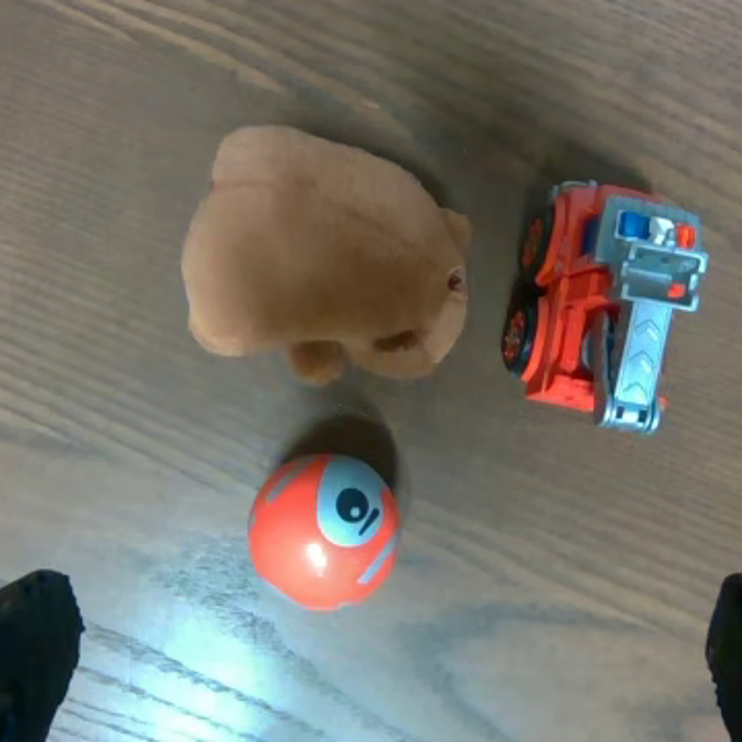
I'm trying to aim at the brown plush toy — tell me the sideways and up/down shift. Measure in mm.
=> Left: 18 mm, up: 14 mm.
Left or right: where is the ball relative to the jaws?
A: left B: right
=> A
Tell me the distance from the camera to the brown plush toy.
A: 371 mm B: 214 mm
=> B
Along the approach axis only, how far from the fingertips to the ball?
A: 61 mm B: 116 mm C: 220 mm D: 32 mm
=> B
